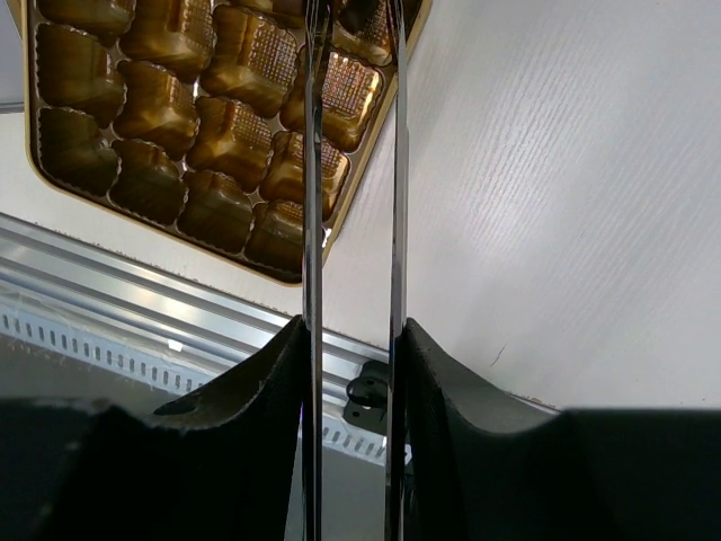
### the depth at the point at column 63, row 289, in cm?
Maybe 36.8 centimeters.

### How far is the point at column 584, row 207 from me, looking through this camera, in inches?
Estimated at 10.7 inches.

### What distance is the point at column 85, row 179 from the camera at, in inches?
Looks like 10.4 inches.

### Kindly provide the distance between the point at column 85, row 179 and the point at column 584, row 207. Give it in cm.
My estimate is 30.4 centimeters.

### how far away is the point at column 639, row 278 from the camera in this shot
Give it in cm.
28.7 centimeters, roughly.

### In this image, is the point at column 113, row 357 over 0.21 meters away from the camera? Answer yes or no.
yes

